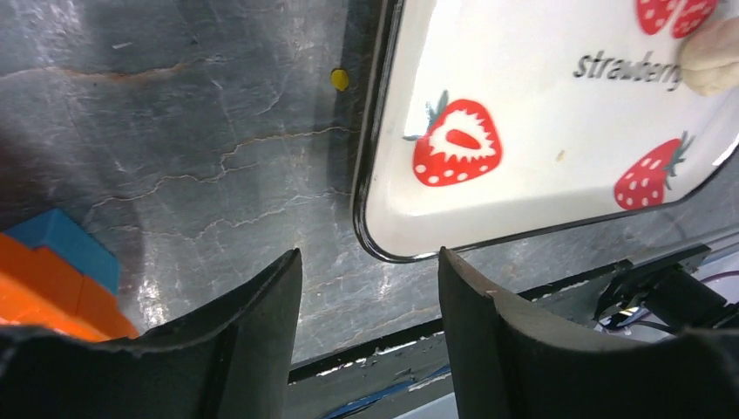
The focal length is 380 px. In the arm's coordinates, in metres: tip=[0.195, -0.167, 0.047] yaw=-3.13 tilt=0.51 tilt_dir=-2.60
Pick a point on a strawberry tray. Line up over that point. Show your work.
Strawberry tray: pixel (539, 130)
Going straight down, the gripper lands at: (334, 204)
Gap right in the picture ~ 0.120 m
Gap up in the picture ~ 0.016 m
Picture right, in the arm's axes = (cos(yaw), sin(yaw)) = (cos(-3.13), sin(-3.13)) = (-1.000, -0.012)
Picture up, in the arm's axes = (-sin(yaw), cos(yaw)) = (0.012, -1.000)
Move = gap right * picture right + gap up * picture up = 0.120 * (-1.000, -0.012) + 0.016 * (0.012, -1.000) = (-0.120, -0.017) m
New position = tip + move = (0.195, -0.167) + (-0.120, -0.017) = (0.075, -0.184) m
Distance to move = sqrt((-0.120)**2 + (-0.017)**2) = 0.121 m
Lined up to begin with (within 0.02 m)? 0.121 >= 0.02, so no
